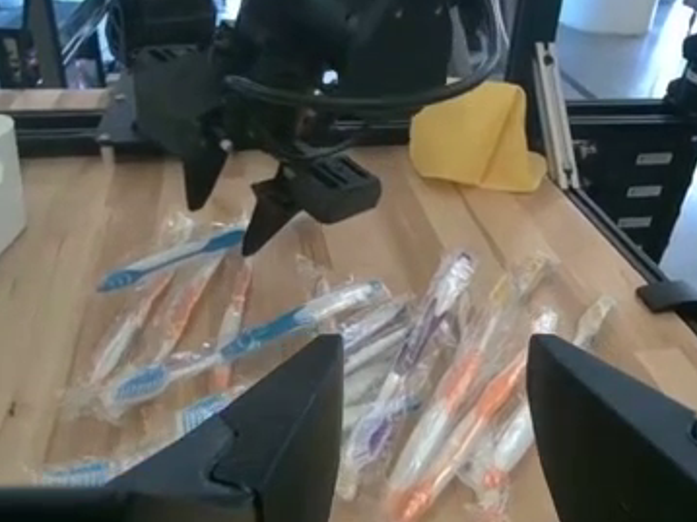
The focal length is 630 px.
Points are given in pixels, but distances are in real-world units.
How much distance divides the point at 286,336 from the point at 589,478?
1.038 feet

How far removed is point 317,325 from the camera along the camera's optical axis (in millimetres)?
390

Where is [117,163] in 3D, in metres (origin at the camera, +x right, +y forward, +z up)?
(-0.214, 0.597, 0.090)

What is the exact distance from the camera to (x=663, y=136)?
0.695 metres

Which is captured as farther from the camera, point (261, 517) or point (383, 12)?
point (383, 12)

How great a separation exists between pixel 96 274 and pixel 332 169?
0.195 meters

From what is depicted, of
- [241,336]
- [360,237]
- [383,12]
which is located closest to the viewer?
[383,12]

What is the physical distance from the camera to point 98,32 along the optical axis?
2547 millimetres

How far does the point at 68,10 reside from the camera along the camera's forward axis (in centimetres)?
199.7

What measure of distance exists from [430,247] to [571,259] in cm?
11.2

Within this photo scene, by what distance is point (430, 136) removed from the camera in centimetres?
58.5

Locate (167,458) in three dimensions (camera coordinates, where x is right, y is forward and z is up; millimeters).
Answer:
(-18, 64, -20)

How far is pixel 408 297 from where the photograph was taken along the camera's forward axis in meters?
0.418

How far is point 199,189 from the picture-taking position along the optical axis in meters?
0.454

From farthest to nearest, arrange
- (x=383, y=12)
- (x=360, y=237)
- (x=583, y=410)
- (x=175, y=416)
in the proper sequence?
(x=360, y=237) → (x=175, y=416) → (x=383, y=12) → (x=583, y=410)

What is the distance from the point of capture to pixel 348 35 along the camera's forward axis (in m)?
0.287

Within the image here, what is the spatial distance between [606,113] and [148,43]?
0.496 meters

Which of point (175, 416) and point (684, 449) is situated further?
point (175, 416)

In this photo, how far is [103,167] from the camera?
1.932 feet

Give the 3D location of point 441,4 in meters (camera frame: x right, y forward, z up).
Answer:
(0.043, 0.284, 0.117)

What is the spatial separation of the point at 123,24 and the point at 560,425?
0.564m

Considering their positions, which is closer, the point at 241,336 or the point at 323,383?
the point at 323,383

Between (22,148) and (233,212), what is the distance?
0.230 meters
